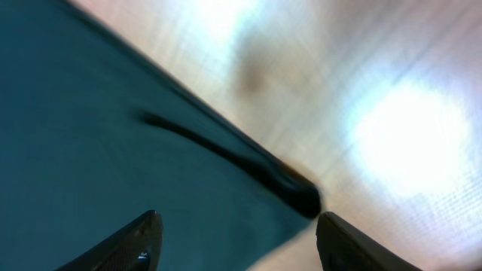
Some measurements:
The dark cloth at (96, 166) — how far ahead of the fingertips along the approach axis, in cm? About 11.3 cm along the axis.
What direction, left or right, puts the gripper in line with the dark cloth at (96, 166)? The answer is left.
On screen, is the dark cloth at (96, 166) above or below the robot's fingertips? The dark cloth at (96, 166) appears above the robot's fingertips in the frame.
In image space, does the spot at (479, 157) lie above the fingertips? Yes.
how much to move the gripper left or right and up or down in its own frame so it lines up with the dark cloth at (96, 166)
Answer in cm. The gripper should go 12.8 cm to the left and 4.5 cm down.
